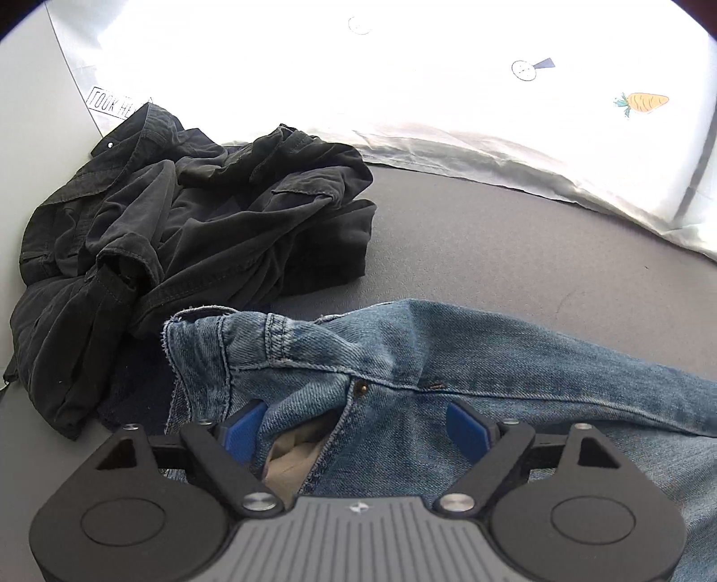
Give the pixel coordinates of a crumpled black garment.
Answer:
[188, 215]

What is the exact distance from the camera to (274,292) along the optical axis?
0.24 meters

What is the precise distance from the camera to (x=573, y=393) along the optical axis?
0.16 m

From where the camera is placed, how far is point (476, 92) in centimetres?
30.1

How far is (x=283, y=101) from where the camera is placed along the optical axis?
394 mm

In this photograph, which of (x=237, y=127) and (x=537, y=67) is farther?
(x=237, y=127)

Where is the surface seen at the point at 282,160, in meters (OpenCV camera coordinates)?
(-0.068, -0.151, 0.272)

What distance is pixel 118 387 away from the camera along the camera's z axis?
8.37 inches

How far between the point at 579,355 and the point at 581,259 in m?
0.15

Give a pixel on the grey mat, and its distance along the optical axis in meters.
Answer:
(515, 233), 0.294 meters

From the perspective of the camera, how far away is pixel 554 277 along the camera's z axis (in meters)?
0.26

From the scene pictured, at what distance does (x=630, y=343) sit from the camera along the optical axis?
210 millimetres

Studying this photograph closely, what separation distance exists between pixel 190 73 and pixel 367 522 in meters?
0.56

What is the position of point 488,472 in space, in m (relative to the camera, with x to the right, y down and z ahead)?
(0.031, 0.035, 0.071)

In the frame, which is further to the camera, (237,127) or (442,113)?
(237,127)

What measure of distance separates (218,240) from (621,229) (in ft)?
1.35

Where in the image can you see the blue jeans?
(449,367)

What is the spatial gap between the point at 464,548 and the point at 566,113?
1.364ft

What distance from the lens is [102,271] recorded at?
184 millimetres

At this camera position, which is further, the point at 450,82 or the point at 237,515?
the point at 450,82
